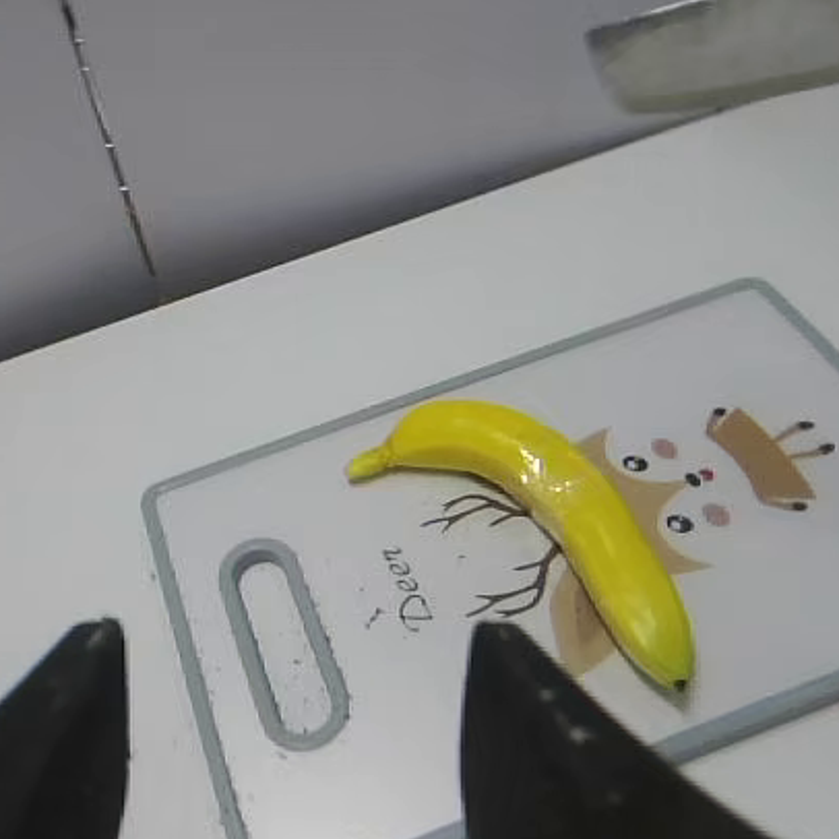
offset from gripper axis to the cutting board at (406, 759): Right: 2.0in, then down: 8.2in.
the cutting board at (406, 759) depth: 16.9in.
